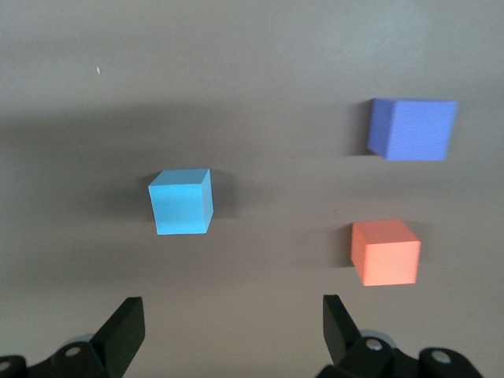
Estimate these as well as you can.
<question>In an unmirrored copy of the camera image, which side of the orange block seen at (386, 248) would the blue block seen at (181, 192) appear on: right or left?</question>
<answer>left</answer>
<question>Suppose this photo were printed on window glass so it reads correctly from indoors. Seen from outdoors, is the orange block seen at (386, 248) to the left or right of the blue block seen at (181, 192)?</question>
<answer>left</answer>
